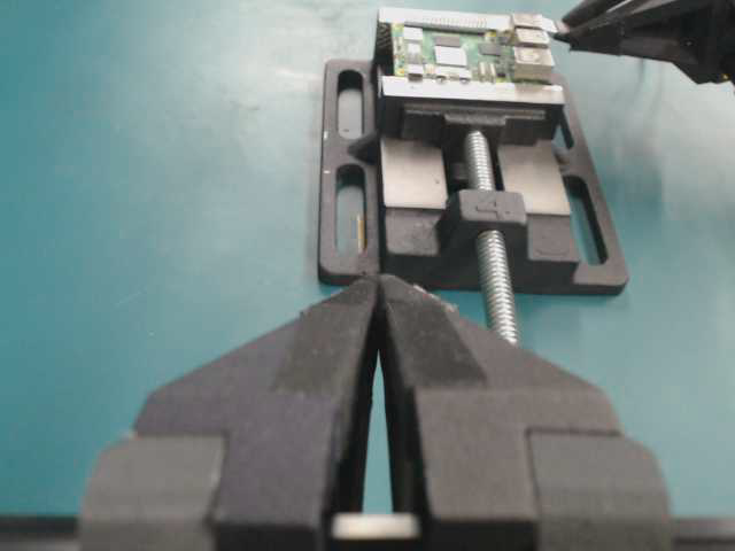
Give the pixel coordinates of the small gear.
not in view
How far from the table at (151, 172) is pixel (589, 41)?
roughly 265 millimetres
